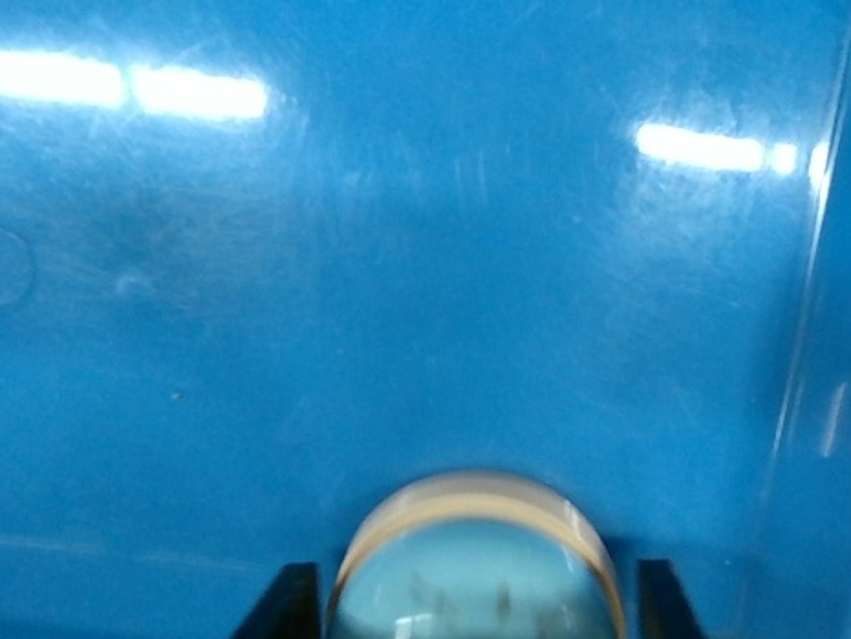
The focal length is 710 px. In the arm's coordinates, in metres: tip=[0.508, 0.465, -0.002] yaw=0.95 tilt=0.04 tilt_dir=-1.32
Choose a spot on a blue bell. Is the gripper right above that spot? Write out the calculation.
Blue bell: at (476, 555)
Where the gripper would land: (477, 586)
Offset right in the image ~ 0.003 m
Offset up in the image ~ 0.022 m
Image right, in the arm's axes = (cos(yaw), sin(yaw)) = (cos(0.95), sin(0.95)) = (0.582, 0.813)
Image up, in the arm's axes = (-sin(yaw), cos(yaw)) = (-0.813, 0.582)
Move = offset right * image right + offset up * image up = 0.003 * (0.582, 0.813) + 0.022 * (-0.813, 0.582) = (-0.016, 0.015) m
Target = tip + move = (0.508, 0.465) + (-0.016, 0.015) = (0.492, 0.480) m
Length of the move = sqrt((-0.016)**2 + 0.015**2) = 0.022 m
Lined up (within 0.02 m)? 0.022 >= 0.02, so no
